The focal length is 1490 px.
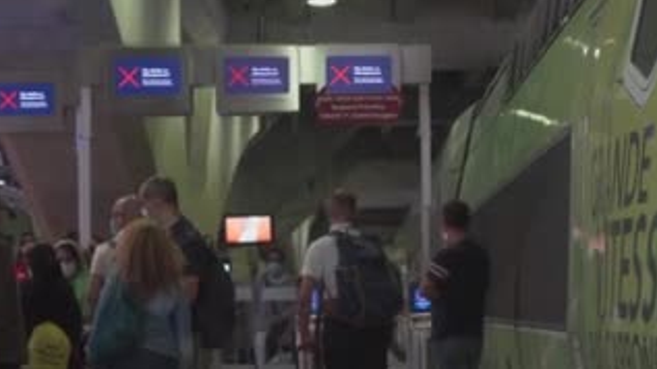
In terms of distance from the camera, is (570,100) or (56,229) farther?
(56,229)

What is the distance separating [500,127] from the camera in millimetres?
9199

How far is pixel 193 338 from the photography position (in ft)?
26.2

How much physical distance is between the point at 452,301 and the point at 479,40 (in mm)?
16177

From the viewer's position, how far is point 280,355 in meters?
14.3

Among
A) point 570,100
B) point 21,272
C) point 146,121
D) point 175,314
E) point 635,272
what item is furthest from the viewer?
point 146,121

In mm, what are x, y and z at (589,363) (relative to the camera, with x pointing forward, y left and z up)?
(4872, -862, -591)

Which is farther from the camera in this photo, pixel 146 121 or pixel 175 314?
pixel 146 121

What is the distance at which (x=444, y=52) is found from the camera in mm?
24759

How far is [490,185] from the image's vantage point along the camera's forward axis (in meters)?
9.73

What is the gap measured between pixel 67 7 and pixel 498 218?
787 centimetres

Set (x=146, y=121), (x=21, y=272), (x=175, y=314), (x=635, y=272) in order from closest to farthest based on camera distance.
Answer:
(x=635, y=272) → (x=175, y=314) → (x=21, y=272) → (x=146, y=121)

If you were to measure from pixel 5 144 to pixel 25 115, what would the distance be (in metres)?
2.52

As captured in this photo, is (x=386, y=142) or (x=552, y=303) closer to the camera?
(x=552, y=303)

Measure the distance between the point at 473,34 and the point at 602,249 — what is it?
66.3ft

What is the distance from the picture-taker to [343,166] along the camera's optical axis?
135 ft

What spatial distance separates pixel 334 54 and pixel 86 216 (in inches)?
125

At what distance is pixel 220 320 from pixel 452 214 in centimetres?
165

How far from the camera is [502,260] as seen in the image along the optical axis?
8.82 meters

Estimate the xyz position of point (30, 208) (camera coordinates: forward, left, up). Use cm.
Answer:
(2031, 405, -33)

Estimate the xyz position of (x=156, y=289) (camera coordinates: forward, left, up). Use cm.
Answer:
(736, 85, -52)

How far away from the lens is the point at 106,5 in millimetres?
15292

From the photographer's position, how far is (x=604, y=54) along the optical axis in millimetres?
4873
